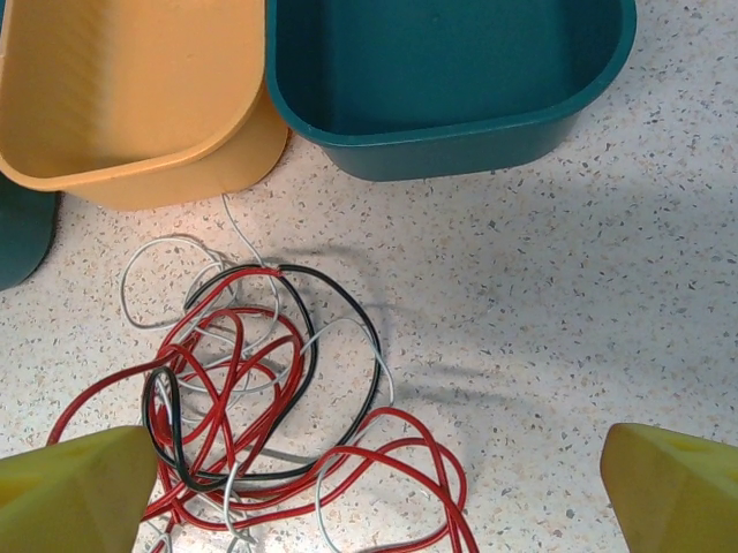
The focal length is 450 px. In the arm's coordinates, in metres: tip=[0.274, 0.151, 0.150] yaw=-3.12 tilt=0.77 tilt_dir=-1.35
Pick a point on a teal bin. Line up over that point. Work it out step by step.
Teal bin: at (411, 89)
Where the gripper would land: (425, 430)
Error right in the picture ~ -0.002 m
Error up in the picture ~ 0.193 m
Picture right, in the arm's axes = (cos(yaw), sin(yaw)) = (cos(-3.12), sin(-3.12)) = (-1.000, -0.022)
Picture up, in the arm's axes = (-sin(yaw), cos(yaw)) = (0.022, -1.000)
Move = error right * picture right + error up * picture up = -0.002 * (-1.000, -0.022) + 0.193 * (0.022, -1.000) = (0.006, -0.193) m
New position = tip + move = (0.274, 0.151) + (0.006, -0.193) = (0.280, -0.042) m
Distance to move = sqrt(0.006**2 + (-0.193)**2) = 0.193 m
Lined up to begin with (within 0.02 m)? 0.193 >= 0.02, so no
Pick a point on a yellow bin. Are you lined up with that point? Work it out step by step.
Yellow bin: at (136, 106)
Where the gripper would land: (425, 430)
Error right in the picture ~ -0.191 m
Error up in the picture ~ 0.212 m
Picture right, in the arm's axes = (cos(yaw), sin(yaw)) = (cos(-3.12), sin(-3.12)) = (-1.000, -0.022)
Picture up, in the arm's axes = (-sin(yaw), cos(yaw)) = (0.022, -1.000)
Move = error right * picture right + error up * picture up = -0.191 * (-1.000, -0.022) + 0.212 * (0.022, -1.000) = (0.196, -0.208) m
New position = tip + move = (0.274, 0.151) + (0.196, -0.208) = (0.470, -0.057) m
Distance to move = sqrt(0.196**2 + (-0.208)**2) = 0.286 m
Lined up (within 0.02 m)? 0.286 >= 0.02, so no
